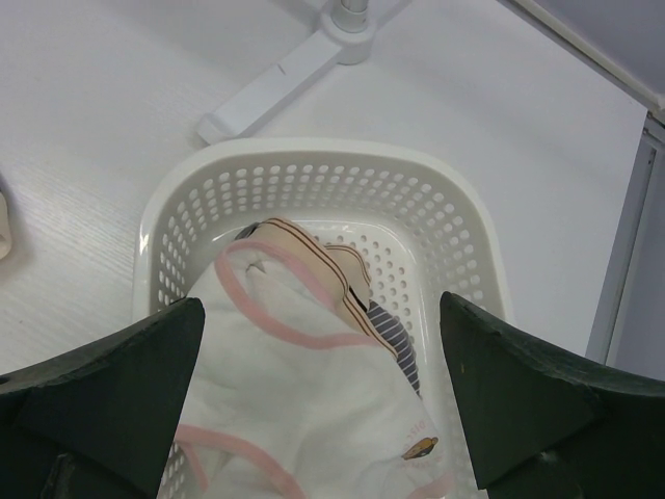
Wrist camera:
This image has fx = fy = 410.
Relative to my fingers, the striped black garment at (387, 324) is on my right.
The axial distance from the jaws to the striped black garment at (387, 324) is 7.8 cm.
